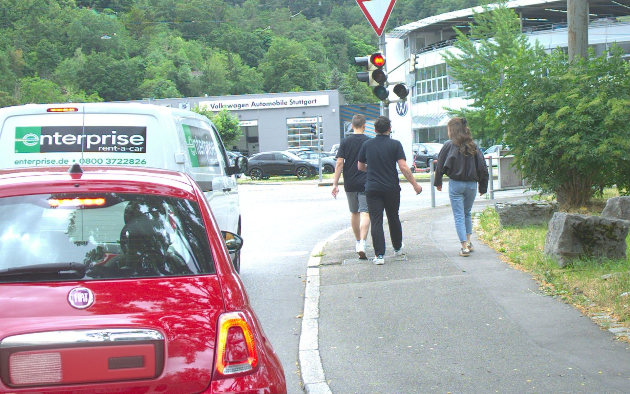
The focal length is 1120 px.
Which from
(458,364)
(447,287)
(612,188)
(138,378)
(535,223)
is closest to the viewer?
(138,378)

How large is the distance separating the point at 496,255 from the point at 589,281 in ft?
9.96

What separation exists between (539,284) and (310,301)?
2.30m

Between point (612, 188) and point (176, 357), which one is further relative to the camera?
point (612, 188)

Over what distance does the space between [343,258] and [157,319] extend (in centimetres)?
1004

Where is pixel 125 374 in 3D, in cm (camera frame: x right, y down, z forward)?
(-69, 66, 413)

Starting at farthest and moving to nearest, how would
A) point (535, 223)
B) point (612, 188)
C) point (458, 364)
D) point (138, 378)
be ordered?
point (612, 188), point (535, 223), point (458, 364), point (138, 378)

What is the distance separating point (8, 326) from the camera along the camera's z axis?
410 centimetres

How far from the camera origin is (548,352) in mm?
7899

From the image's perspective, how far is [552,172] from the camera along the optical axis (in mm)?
18426

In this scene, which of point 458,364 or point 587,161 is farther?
point 587,161

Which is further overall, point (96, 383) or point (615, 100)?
point (615, 100)

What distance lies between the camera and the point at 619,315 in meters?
9.08

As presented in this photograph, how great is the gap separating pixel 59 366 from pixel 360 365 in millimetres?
3967

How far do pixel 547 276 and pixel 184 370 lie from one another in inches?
292

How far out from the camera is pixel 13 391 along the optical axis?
400cm

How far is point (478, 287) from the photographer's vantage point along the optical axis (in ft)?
35.7

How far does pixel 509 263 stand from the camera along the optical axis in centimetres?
1280

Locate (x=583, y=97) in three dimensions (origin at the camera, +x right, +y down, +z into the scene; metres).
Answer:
(4.32, -1.51, 17.93)

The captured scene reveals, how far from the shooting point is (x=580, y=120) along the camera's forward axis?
1761 centimetres

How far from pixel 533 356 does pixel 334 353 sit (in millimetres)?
1437

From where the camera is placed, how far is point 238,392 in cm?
417

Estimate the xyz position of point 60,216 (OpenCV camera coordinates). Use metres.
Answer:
(-1.01, 0.09, 4.47)
